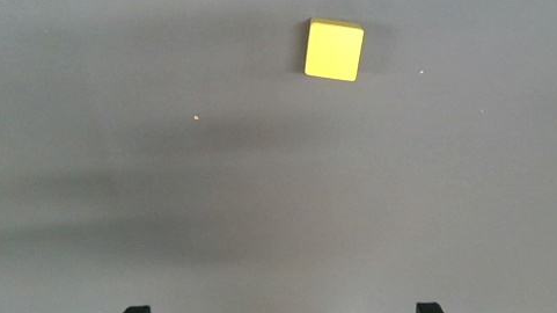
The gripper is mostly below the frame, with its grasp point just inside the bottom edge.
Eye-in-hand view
[request] Report the yellow block's offset above or below the gripper's aim line in the gripper's own frame. Use cm.
[reply] Up 12.9 cm.
[request] how much further forward from fingertips to the yellow block
Use cm.
[reply] About 27.6 cm.
[request] Is the yellow block leftwards compared to the claw?
[reply] No.
